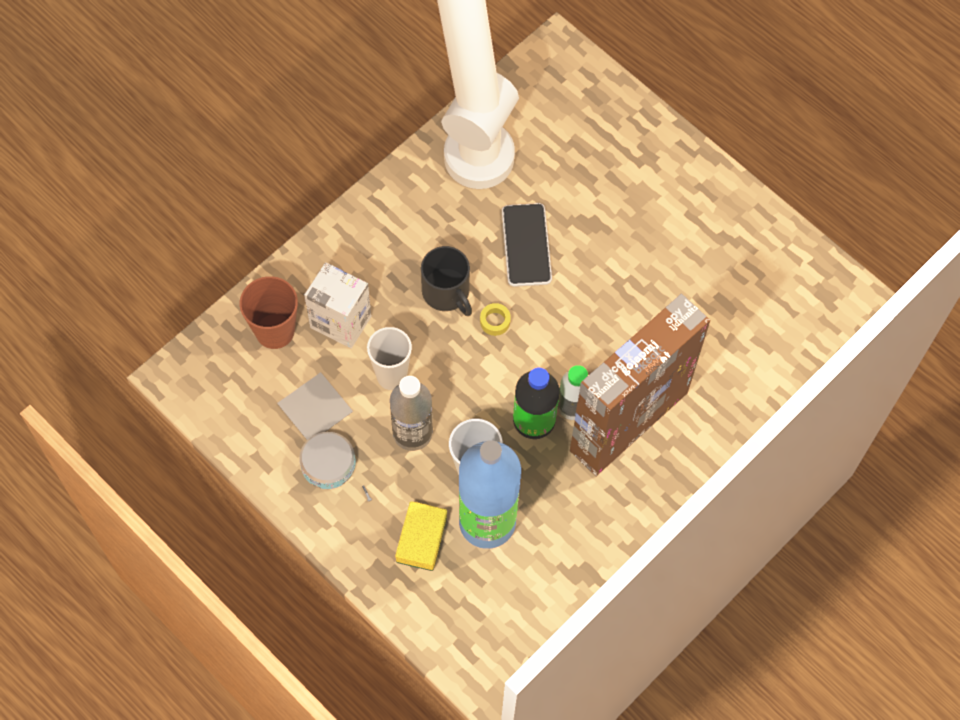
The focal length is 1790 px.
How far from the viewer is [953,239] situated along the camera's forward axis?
2422mm

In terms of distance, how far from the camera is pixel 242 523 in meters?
3.501

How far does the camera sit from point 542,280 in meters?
2.903

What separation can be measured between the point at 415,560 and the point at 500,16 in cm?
168.3

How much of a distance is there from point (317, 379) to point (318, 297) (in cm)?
15.0

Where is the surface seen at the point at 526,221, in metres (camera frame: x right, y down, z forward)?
(0.077, -0.229, 2.945)

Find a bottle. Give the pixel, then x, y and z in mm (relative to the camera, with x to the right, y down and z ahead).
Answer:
(411, 414), at (-102, 81, 2663)

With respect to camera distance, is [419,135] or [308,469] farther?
[419,135]

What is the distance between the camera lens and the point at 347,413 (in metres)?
2.813

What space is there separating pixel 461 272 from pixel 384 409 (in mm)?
265

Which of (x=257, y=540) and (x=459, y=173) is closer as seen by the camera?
(x=459, y=173)

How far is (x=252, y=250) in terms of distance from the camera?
3.739 metres

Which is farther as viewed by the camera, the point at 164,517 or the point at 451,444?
the point at 164,517

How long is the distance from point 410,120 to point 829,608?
1.363 meters

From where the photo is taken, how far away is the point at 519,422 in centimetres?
276.5

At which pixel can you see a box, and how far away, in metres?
[637,384], 2.537 metres

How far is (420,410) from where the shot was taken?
2664mm

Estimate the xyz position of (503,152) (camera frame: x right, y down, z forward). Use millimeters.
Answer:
(39, -345, 2966)

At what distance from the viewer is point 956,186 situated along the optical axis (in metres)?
3.820
